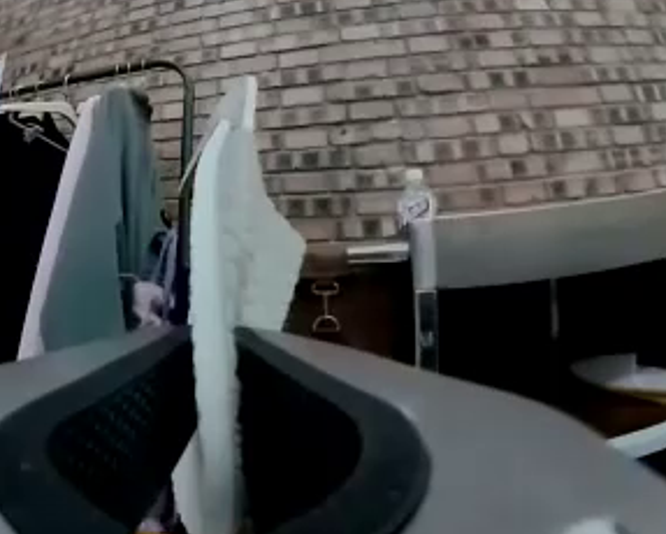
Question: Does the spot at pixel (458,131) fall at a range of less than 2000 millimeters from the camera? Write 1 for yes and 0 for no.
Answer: 1

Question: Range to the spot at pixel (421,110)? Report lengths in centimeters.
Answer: ~87.4 centimeters

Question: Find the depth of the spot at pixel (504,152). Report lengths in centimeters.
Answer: ~87.5 centimeters

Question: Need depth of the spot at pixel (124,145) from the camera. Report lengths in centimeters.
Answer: ~53.3 centimeters

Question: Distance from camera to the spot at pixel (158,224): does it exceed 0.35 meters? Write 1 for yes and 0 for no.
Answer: 1

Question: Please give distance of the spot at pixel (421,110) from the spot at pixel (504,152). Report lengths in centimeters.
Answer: ~23.8 centimeters

